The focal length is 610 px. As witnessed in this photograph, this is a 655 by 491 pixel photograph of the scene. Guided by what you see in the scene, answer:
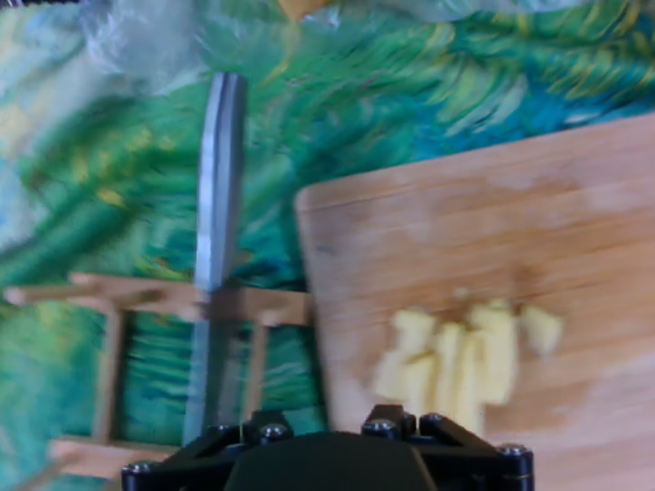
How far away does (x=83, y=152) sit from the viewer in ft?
1.352

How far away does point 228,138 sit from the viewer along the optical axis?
319mm

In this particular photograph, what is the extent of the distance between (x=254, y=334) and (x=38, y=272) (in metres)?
0.149

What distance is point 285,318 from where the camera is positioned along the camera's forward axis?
39.8cm

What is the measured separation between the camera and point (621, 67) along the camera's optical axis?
388 millimetres

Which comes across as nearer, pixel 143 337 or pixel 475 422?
pixel 475 422

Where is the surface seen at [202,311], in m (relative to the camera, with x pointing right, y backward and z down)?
(-0.064, -0.314, 0.034)

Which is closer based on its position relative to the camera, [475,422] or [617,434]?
[475,422]

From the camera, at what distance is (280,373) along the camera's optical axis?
0.403 metres

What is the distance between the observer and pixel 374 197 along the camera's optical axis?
1.295ft

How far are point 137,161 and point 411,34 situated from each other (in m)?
0.197

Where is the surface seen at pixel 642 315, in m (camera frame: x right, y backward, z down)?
(0.198, -0.387, 0.044)

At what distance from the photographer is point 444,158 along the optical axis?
393 millimetres

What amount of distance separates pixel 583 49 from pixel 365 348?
0.768 ft

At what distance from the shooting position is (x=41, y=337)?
415 millimetres

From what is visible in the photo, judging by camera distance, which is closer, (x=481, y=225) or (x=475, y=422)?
(x=475, y=422)

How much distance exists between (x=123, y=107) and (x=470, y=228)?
0.784 feet

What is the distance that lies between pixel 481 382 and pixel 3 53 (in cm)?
37.4

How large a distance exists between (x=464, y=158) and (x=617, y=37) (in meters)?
0.122

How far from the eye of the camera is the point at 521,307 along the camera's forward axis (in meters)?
0.385

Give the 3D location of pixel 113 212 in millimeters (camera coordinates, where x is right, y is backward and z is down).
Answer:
(-141, -410, -22)
